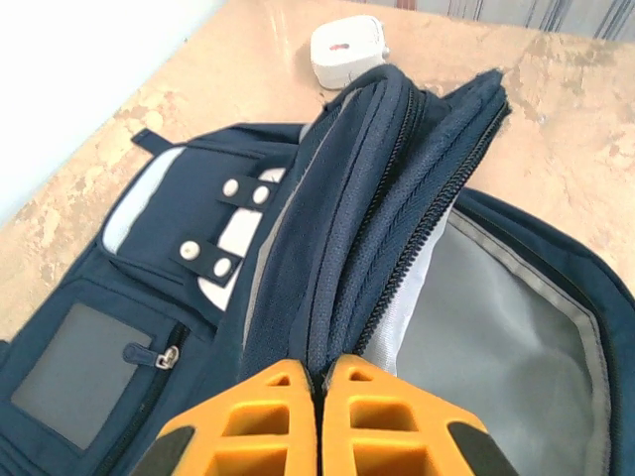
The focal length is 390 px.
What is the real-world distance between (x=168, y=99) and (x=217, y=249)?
0.322m

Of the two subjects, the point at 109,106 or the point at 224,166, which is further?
the point at 109,106

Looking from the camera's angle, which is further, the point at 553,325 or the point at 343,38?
the point at 343,38

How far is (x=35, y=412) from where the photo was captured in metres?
0.256

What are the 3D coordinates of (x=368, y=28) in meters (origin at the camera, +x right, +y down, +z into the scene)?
(0.070, -0.262, 0.486)

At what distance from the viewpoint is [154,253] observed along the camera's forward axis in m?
0.299

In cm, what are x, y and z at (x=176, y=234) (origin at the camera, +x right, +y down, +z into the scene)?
(-10.9, -0.1, 30.6)

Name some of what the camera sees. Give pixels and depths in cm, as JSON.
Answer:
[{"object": "table", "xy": [566, 108], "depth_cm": 44.1}, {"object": "student bag", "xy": [336, 227], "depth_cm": 9.8}]

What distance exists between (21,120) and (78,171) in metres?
0.090

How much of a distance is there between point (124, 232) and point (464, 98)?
0.951 feet

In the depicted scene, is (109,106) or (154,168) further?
(109,106)

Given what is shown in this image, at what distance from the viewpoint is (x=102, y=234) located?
324mm

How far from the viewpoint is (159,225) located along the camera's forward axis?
0.314 metres

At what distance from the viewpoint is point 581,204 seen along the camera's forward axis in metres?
0.372

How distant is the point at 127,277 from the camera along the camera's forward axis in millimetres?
301

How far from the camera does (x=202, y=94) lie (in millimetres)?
517

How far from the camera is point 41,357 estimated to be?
278 mm

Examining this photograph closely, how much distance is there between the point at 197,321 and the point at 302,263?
0.177m
